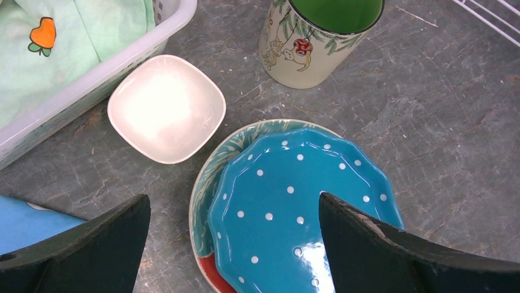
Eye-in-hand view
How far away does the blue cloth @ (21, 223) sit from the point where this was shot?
approx. 278 mm
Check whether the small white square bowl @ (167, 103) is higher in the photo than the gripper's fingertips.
yes
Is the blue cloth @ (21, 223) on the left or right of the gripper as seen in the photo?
left
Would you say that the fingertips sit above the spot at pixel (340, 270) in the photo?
yes
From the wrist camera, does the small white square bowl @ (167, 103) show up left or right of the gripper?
left
